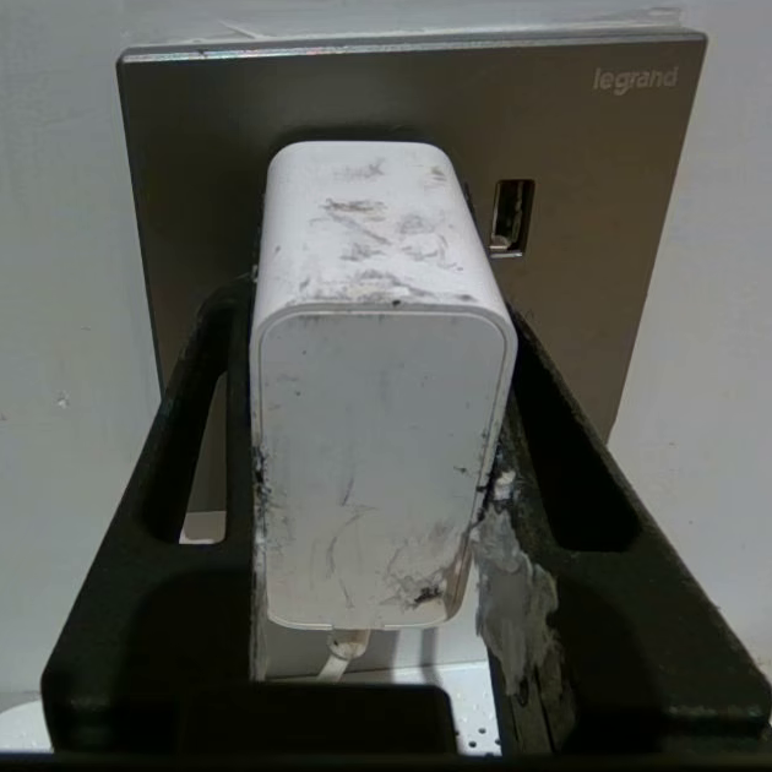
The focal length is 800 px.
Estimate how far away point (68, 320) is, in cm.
14.7
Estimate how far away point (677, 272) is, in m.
0.149
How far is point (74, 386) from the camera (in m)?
0.154
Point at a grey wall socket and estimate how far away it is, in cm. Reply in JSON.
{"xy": [408, 110], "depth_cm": 12.1}
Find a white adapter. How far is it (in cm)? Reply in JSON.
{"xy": [379, 380], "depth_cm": 9.3}
